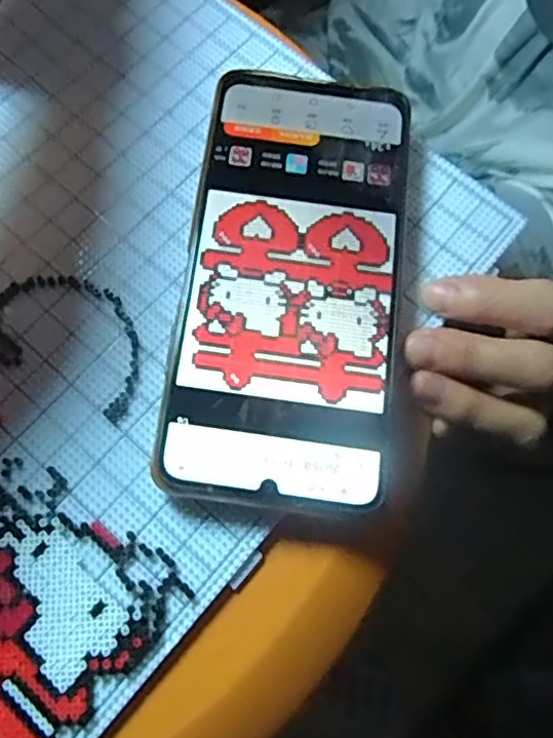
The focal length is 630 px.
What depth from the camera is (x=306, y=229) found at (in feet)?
0.774

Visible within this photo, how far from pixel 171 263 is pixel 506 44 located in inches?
10.38

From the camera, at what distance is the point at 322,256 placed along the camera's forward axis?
23.4cm

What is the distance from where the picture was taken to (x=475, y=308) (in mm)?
231

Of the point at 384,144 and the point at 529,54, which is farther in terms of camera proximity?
the point at 529,54

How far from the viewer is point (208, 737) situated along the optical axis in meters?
0.203

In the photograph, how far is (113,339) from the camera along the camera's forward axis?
230 millimetres

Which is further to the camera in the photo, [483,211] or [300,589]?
[483,211]

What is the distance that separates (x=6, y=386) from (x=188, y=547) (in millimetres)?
86

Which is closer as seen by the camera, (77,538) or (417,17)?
(77,538)

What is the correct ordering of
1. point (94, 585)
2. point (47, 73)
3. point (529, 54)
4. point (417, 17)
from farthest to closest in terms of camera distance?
1. point (417, 17)
2. point (529, 54)
3. point (47, 73)
4. point (94, 585)

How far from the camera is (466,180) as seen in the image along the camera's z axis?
0.855ft

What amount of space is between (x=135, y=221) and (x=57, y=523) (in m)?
0.117

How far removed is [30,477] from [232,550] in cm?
7.3

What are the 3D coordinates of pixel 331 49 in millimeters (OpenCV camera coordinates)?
(38, -223, 437)

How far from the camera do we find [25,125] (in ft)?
0.821

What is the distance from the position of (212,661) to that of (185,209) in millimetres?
163

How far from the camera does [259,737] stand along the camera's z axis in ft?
0.686

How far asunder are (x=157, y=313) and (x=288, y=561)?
0.100 m

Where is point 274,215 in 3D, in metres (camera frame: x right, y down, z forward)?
(-0.001, -0.058, 0.236)

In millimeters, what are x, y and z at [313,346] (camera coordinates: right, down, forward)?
(13, -8, 224)

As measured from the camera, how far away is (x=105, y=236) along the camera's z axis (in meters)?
0.240

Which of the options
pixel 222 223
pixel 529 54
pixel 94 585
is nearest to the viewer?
pixel 94 585
